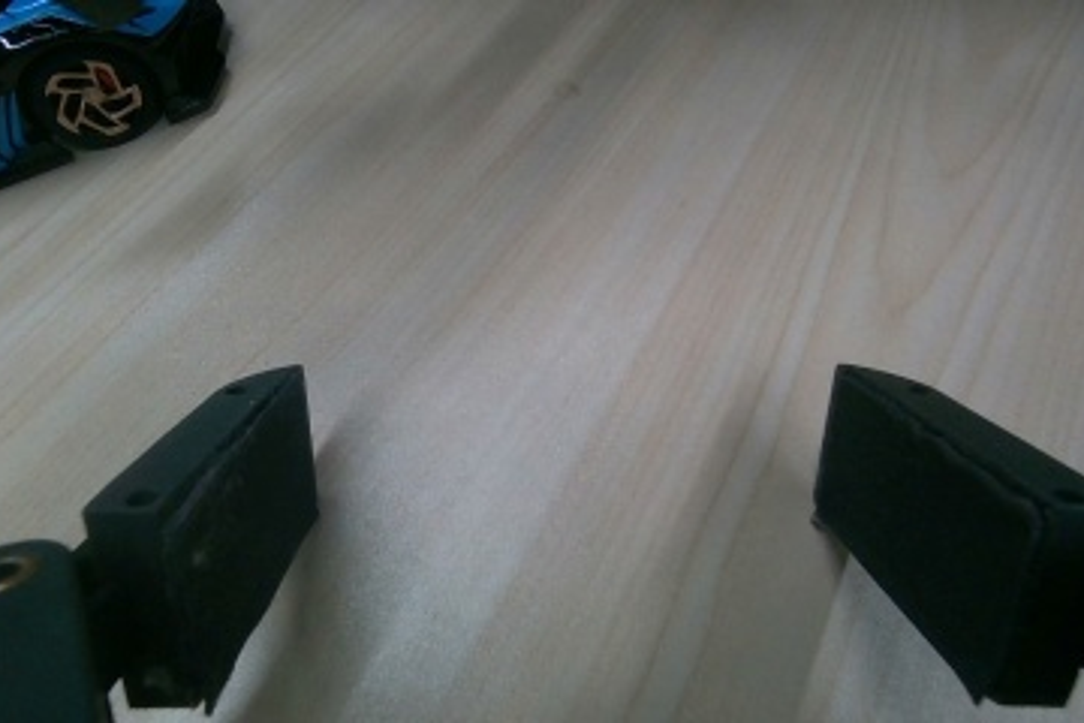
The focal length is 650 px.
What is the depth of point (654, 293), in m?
0.119
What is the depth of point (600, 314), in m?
0.117
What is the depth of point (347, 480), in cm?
10.1
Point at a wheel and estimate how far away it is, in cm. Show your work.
Position in the image: (91, 94)
Edges: (93, 49), (93, 149)
Apparent size = 149 − 49 = 100 px
Actual size ≈ 2.0 cm
Distance from the camera = focal length × actual size ÷ apparent size = 650 × 2.0 ÷ 100 = 13.0 cm
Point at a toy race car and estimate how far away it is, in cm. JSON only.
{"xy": [13, 82], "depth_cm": 11.8}
